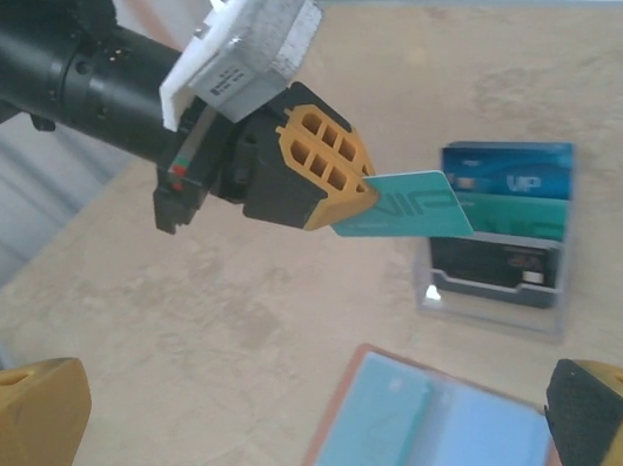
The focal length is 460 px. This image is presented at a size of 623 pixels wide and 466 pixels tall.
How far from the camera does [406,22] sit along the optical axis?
2.140 ft

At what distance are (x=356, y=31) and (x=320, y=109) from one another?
0.532 metres

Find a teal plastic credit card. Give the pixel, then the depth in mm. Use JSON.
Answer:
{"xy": [413, 207], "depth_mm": 237}

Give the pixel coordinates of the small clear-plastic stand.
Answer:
[489, 294]

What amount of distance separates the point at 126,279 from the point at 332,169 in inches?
16.51

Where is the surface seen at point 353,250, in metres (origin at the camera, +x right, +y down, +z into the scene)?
(0.040, 0.017, 0.447)

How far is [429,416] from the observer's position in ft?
1.070

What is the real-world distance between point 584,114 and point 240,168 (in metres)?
0.369

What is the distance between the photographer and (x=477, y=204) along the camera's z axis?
350 mm

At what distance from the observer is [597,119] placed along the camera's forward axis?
1.382ft

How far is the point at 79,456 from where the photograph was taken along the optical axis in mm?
435

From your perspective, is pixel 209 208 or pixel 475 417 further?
pixel 209 208

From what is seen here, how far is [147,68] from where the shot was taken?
0.680 feet

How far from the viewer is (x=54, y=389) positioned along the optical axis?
0.085m

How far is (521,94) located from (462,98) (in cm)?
6.2

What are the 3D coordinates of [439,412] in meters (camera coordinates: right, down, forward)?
(0.089, 0.125, 0.325)

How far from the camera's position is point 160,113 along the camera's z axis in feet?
0.683

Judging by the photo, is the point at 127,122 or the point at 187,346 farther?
the point at 187,346

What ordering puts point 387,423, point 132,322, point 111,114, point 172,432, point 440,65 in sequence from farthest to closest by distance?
point 440,65 → point 132,322 → point 172,432 → point 387,423 → point 111,114
